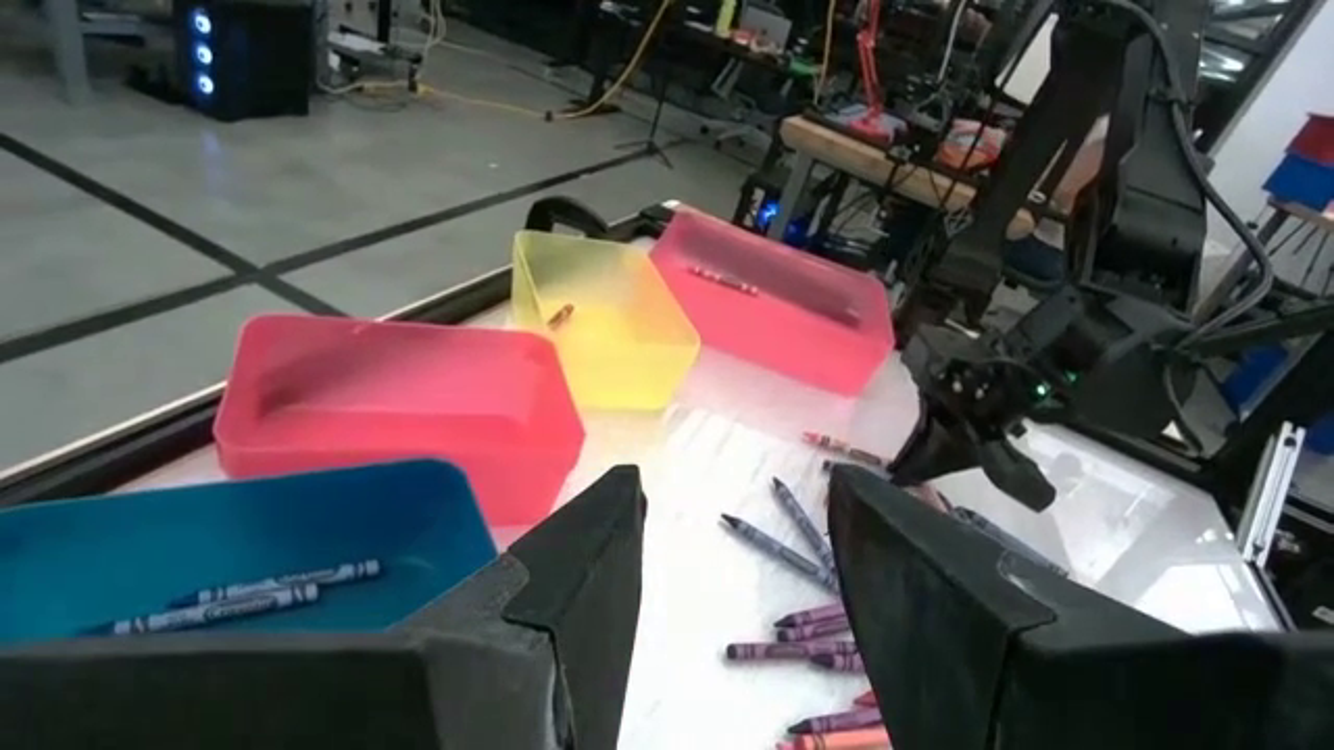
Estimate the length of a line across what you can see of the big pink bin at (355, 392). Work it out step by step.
Physical size: about 19.6 cm
Edges: (230, 376), (582, 442)
Size in the image = sqrt((582 - 230)^2 + (442 - 376)^2) = 358 px
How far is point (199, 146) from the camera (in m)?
2.180
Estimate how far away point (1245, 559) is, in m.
0.636
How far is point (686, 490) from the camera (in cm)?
48.8
